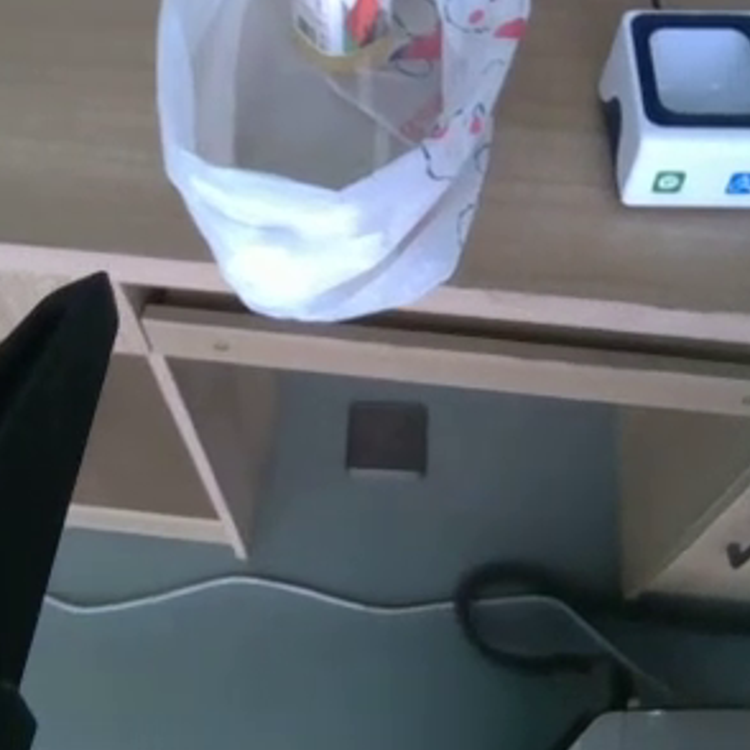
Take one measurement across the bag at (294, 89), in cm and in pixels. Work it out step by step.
True span: about 18.3 cm
Edges: (159, 89), (498, 89)
Apparent span = 498 - 159 = 339 px
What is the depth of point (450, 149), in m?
0.427
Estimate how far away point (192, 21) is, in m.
0.475
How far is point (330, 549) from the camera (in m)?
1.126
